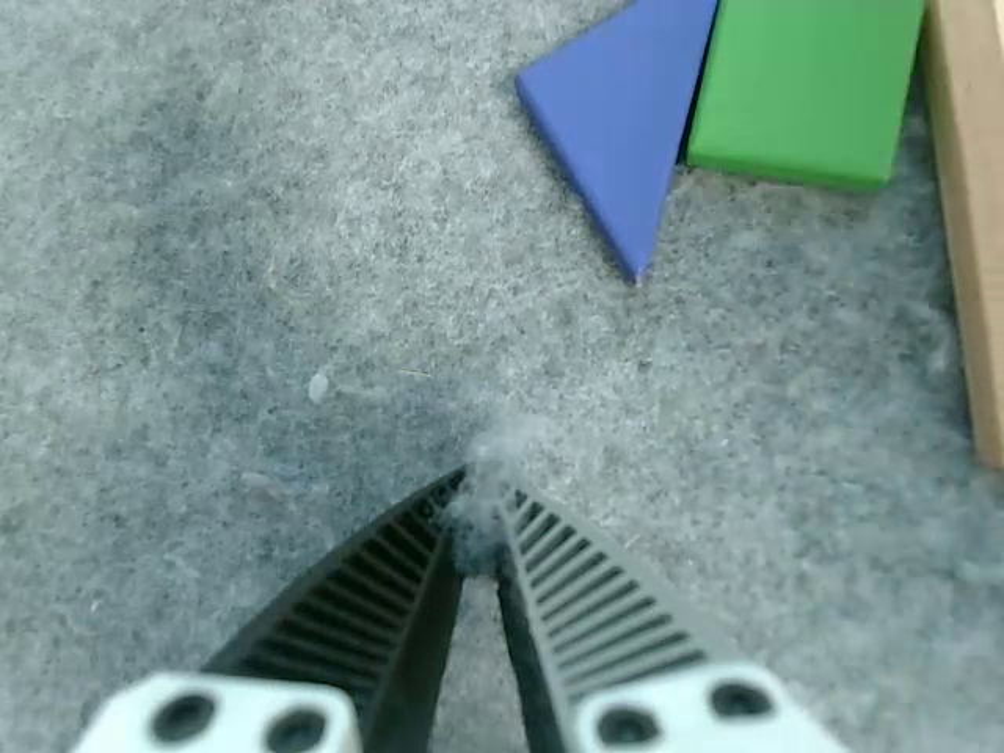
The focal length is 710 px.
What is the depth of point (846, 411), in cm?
12.7
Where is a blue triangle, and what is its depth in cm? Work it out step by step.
Location: (628, 110)
Opposite edges: (521, 102), (681, 142)
Span in pixels = sqrt((681 - 521)**2 + (142 - 102)**2) = 165 px
Physical span ~ 3.2 cm
Depth = focal length * physical span / span in pixels = 710 * 3.2 / 165 = 13.8 cm
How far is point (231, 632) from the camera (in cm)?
14.5
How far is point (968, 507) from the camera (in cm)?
12.1
